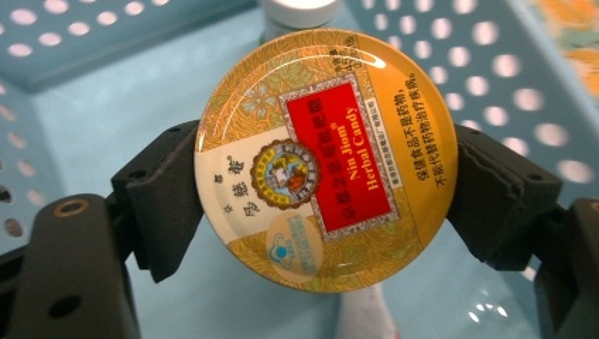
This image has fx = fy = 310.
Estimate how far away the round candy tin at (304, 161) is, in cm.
7.6
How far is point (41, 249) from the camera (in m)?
0.054
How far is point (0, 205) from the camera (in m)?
0.121
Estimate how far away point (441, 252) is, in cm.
16.6
